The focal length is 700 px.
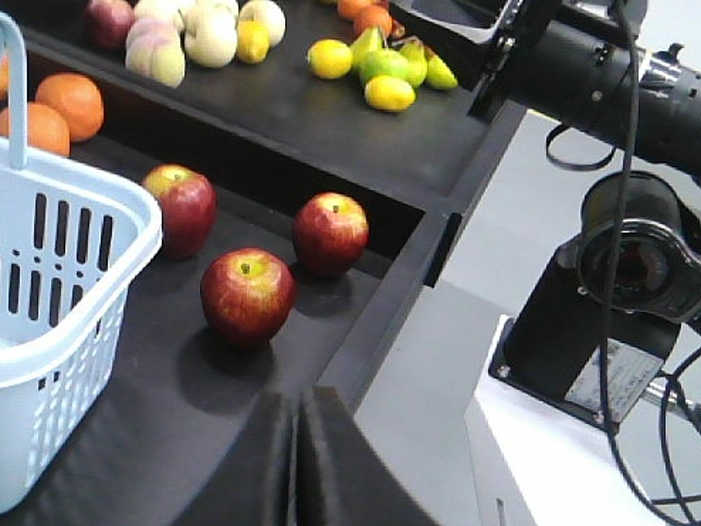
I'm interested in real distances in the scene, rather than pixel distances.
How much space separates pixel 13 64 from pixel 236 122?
387mm

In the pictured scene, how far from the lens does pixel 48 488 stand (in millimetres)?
424

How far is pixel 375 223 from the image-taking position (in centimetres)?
75.2

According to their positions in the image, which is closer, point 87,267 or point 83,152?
point 87,267

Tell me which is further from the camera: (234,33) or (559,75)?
(234,33)

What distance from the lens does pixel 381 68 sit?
1.135 meters

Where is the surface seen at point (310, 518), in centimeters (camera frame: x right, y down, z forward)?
(-0.5, 3.4, 9.4)

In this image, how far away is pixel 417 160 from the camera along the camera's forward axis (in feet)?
3.277

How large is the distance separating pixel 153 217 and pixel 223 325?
0.449 feet

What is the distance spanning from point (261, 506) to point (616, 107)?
0.382 metres

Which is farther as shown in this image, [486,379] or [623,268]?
[486,379]

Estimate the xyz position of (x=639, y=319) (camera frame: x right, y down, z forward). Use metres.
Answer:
(0.179, 0.036, 0.457)

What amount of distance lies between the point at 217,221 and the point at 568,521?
45.0cm

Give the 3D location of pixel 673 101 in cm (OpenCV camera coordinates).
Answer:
(17.5, -8.8, 40.0)

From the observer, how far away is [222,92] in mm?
1016

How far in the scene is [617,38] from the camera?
1.325 feet

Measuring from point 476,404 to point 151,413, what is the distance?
0.230m

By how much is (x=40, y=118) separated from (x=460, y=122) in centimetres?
69.7

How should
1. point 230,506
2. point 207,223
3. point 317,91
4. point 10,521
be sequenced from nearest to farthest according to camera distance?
point 230,506 < point 10,521 < point 207,223 < point 317,91

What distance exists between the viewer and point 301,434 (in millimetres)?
101

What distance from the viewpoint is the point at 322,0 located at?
61.26 inches

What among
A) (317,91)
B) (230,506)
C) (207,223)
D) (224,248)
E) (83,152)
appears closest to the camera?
(230,506)

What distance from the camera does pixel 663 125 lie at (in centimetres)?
40.5
